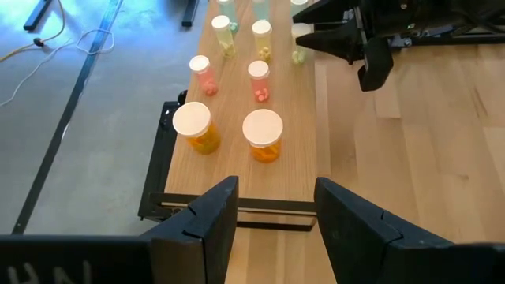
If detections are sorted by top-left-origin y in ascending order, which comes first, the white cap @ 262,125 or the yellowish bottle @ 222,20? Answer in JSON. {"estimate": "the yellowish bottle"}
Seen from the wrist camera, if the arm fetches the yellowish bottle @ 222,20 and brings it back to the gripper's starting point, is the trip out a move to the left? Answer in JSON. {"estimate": "yes"}
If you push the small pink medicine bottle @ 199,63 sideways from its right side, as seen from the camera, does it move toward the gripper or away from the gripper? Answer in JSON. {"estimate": "away from the gripper"}
